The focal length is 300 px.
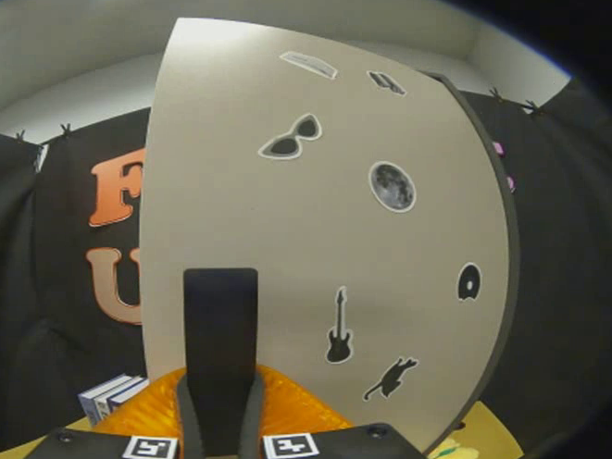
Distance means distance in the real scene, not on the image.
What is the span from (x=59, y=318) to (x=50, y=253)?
29.9 centimetres

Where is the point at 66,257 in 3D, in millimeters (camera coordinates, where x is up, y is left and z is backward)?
(-96, 866, -854)

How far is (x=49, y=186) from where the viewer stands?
0.92 metres

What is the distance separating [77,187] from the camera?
91.8cm

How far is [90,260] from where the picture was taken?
857mm

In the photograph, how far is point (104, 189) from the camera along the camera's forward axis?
2.983ft

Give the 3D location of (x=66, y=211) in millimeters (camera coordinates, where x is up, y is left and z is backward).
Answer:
(113, 895, -895)

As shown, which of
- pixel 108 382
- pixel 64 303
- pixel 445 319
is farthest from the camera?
pixel 64 303

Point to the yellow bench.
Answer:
(487, 444)

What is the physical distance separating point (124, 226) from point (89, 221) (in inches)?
6.77

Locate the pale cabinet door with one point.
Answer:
(325,227)

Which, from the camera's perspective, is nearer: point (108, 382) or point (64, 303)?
point (108, 382)

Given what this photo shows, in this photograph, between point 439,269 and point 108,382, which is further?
point 108,382

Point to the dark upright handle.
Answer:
(221, 338)

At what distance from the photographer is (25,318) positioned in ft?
2.33

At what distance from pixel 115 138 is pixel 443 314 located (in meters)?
1.22

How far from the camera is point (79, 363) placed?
0.77 metres

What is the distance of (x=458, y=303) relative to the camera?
0.24 meters

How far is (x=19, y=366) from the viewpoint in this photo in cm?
61.7

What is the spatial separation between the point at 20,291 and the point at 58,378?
0.42 metres
